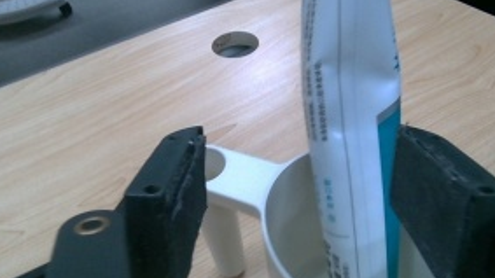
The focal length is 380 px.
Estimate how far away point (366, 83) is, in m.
0.14
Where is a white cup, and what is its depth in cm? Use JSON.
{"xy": [257, 187], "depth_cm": 15.5}
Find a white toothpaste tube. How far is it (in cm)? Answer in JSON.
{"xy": [350, 49], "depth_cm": 13.1}
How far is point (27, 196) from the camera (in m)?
0.28
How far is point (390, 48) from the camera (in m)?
0.13
